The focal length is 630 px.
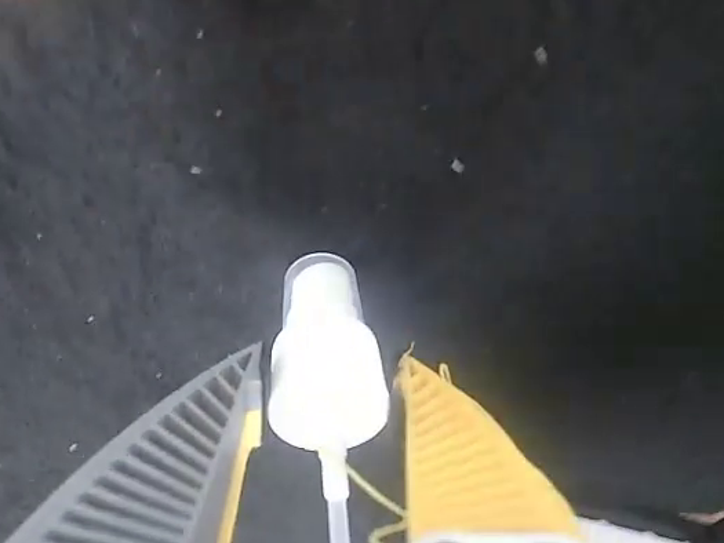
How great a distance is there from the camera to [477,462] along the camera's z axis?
97 mm

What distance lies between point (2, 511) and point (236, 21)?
15.9cm

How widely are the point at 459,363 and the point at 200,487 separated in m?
0.094

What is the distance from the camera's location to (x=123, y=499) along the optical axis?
3.40 inches

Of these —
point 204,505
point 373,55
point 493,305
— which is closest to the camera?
point 204,505

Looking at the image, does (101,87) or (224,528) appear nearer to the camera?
(224,528)

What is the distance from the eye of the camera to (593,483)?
7.39 inches

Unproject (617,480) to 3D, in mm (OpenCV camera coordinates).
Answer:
(74, 61, 187)

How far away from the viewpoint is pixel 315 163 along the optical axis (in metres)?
0.148

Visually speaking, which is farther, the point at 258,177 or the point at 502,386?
the point at 502,386

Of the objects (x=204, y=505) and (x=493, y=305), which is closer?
(x=204, y=505)

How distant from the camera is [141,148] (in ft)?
0.475

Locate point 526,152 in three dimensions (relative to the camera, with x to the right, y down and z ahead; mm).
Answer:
(38, -28, 148)

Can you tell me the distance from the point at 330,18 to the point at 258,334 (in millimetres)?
80

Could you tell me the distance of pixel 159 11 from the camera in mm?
134

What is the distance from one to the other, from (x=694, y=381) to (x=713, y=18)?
0.092 meters

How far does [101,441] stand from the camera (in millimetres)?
177

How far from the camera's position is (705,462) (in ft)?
0.609

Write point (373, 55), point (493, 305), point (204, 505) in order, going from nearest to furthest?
point (204, 505) < point (373, 55) < point (493, 305)

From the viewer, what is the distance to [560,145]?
14.8 centimetres

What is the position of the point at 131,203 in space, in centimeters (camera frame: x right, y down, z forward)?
(-5.6, -1.7, 15.0)

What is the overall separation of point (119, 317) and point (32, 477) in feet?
0.202

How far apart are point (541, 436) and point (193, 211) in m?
0.114
